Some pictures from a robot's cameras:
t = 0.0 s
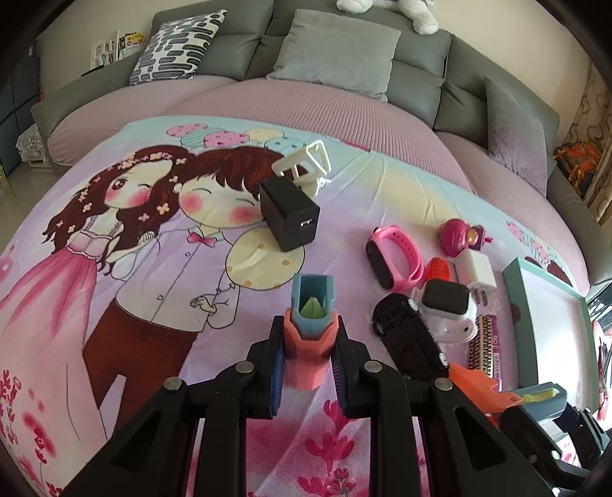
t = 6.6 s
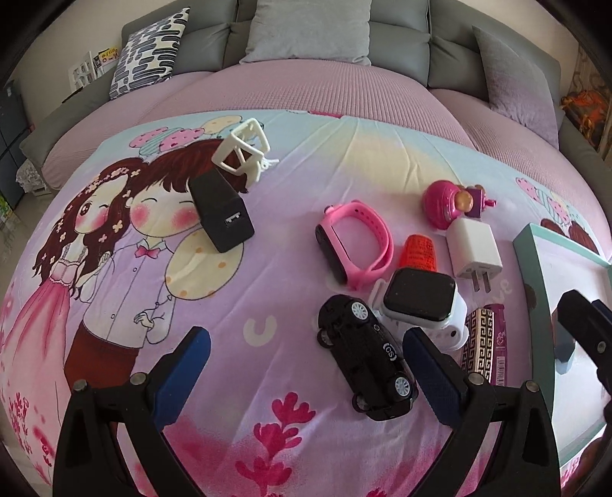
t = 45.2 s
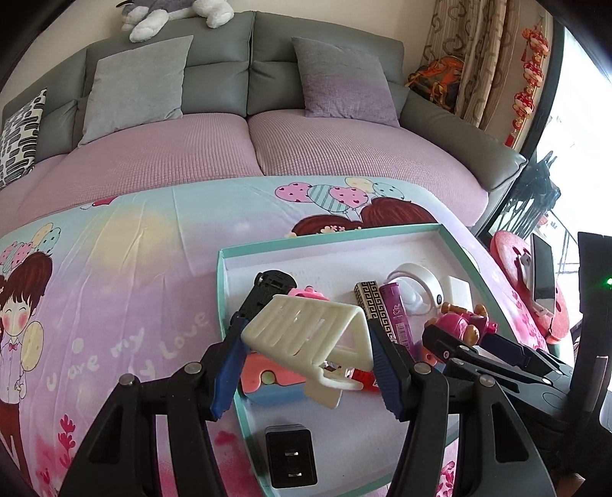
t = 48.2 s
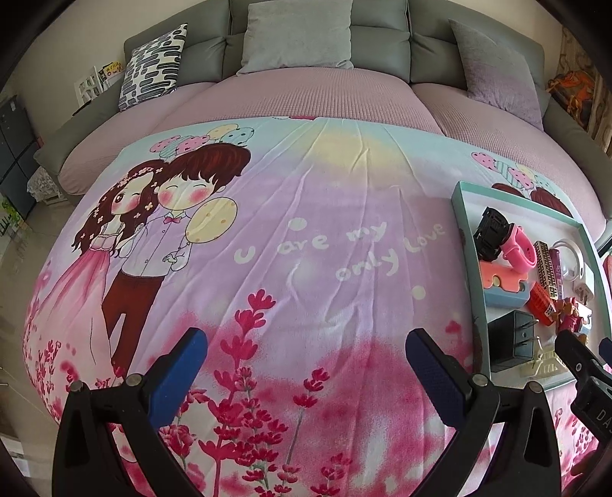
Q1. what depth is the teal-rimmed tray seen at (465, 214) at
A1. About 19.3 cm

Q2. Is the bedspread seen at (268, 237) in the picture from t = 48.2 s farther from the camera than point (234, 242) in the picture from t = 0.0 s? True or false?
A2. True

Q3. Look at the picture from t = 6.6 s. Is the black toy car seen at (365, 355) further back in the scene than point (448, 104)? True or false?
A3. False

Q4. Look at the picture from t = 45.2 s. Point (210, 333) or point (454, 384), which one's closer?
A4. Point (454, 384)

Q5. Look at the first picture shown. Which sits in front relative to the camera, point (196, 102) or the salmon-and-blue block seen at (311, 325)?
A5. The salmon-and-blue block seen at (311, 325)

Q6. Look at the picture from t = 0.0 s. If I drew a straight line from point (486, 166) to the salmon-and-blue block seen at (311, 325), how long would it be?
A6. About 74.6 cm

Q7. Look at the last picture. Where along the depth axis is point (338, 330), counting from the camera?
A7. About 17.7 cm

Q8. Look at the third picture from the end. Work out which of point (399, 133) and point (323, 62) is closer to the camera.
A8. Point (399, 133)

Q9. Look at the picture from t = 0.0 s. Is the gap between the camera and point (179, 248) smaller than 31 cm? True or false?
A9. True

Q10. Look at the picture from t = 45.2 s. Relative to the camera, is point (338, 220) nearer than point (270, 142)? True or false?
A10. True

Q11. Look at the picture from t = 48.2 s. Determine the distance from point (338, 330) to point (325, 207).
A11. About 13.1 cm

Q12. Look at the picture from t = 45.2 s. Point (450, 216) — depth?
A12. About 37.7 cm

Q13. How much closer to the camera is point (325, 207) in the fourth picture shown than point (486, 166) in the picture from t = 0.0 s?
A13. 25.8 cm

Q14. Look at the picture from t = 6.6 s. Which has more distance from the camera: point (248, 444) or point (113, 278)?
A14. Point (113, 278)

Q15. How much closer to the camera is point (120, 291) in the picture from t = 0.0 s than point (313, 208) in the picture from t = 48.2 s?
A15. 10.3 cm

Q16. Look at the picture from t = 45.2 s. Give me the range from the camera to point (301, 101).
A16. About 74.1 cm

